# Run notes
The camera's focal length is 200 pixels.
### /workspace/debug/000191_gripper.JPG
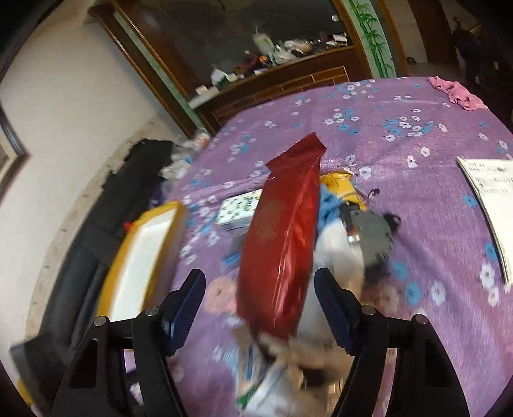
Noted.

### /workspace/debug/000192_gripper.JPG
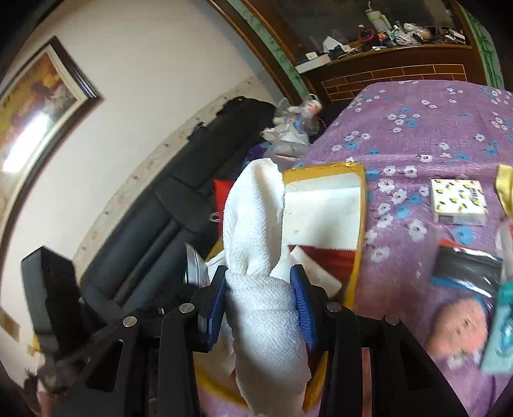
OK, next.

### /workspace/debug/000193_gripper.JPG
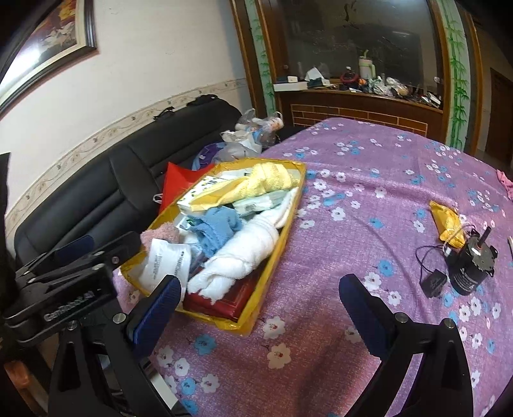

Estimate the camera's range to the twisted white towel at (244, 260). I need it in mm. 170 mm
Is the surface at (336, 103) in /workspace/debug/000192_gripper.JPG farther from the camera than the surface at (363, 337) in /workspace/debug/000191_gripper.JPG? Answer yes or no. yes
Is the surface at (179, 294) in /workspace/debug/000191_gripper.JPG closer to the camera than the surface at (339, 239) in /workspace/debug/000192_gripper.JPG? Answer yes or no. yes
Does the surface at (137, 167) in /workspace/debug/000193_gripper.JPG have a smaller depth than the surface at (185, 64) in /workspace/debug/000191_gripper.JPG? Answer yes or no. yes
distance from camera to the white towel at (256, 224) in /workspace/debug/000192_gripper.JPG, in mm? 118 mm
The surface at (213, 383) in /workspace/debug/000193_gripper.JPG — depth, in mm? 133 mm
